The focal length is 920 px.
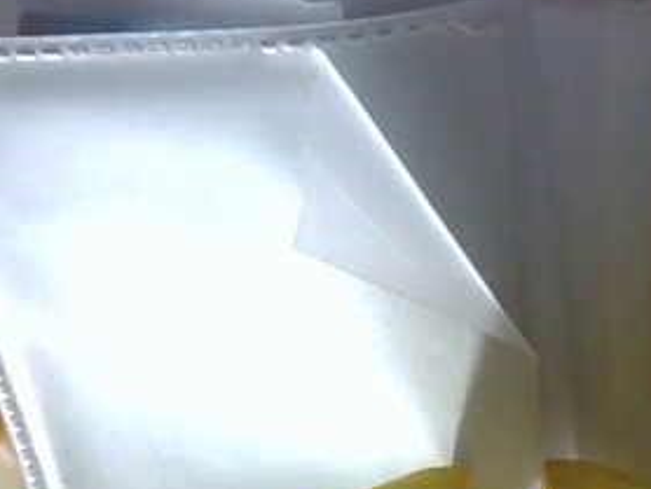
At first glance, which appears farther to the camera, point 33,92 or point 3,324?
point 3,324

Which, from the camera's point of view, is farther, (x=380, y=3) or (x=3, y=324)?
(x=3, y=324)

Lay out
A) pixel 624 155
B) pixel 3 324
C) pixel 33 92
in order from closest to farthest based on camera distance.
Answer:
pixel 624 155 → pixel 33 92 → pixel 3 324

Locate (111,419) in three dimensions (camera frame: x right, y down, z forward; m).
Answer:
(-0.027, 0.022, 0.127)

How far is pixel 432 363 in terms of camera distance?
9.9cm

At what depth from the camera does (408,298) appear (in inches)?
3.79

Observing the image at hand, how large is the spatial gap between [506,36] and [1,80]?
56 millimetres

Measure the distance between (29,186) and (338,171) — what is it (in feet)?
0.13

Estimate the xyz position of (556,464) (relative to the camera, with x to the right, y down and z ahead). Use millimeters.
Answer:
(22, 21, 88)

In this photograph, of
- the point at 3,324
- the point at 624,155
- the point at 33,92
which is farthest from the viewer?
the point at 3,324

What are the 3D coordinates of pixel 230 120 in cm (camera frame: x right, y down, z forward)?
(-0.9, -1.2, 9.3)

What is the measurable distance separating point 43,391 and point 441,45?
7.6 cm

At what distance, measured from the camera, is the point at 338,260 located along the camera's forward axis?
97 mm

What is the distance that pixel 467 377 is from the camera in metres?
0.10

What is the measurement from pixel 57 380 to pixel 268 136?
2.07 inches

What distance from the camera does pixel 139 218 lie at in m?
0.11

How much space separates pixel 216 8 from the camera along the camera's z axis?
9.3 cm

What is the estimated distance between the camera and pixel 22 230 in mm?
116

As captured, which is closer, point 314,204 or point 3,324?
point 314,204

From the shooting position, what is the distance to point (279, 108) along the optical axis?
0.295ft

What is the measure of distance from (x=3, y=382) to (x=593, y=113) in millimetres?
88

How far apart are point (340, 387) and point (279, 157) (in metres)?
0.03

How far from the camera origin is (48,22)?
0.11 m
